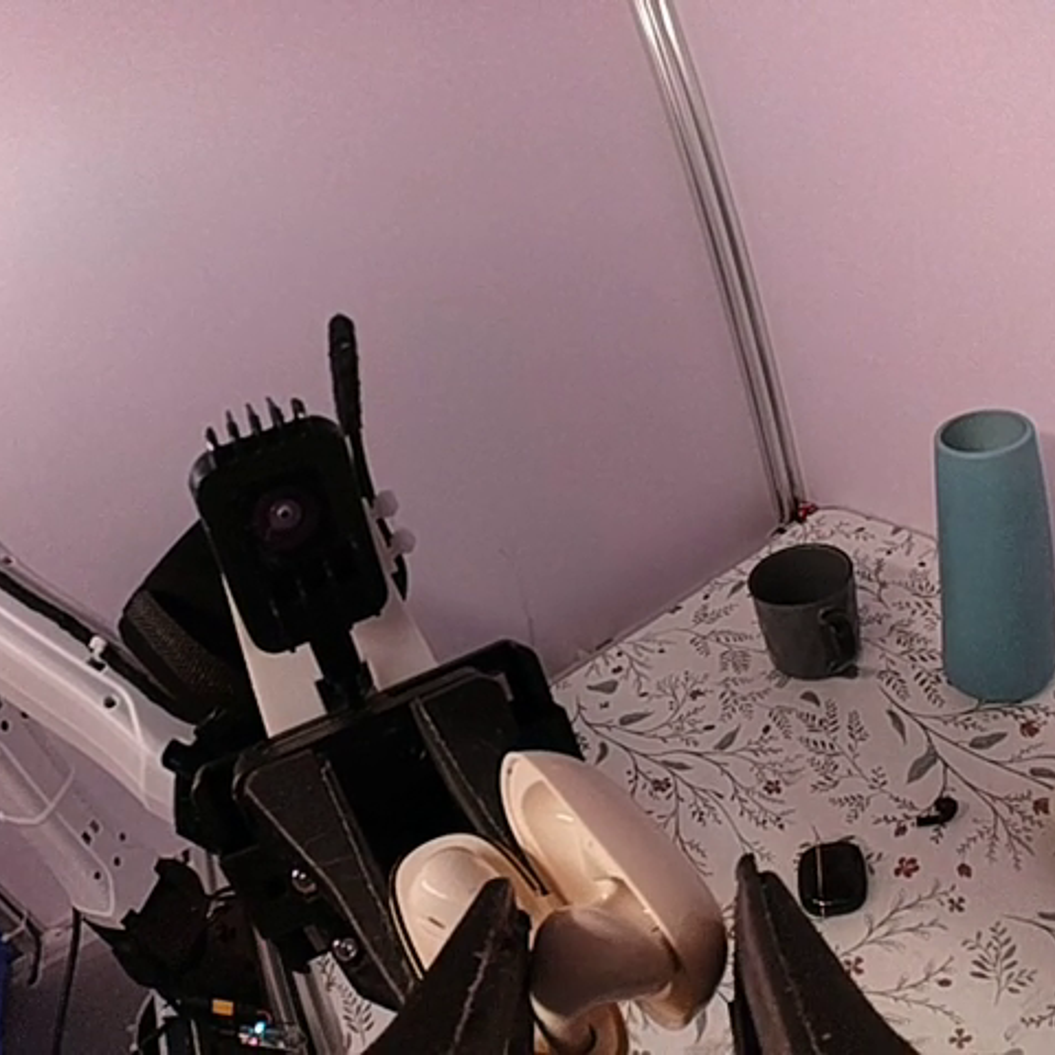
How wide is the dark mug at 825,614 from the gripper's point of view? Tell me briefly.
That'd be about 8.2 cm.
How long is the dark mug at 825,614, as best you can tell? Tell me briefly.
Somewhere around 11.4 cm.
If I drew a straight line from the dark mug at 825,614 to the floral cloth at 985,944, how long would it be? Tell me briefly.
Straight line: 28.5 cm.
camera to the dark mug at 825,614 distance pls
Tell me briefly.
57.7 cm or so.
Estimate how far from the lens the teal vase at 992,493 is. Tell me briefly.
Estimated at 44.5 cm.
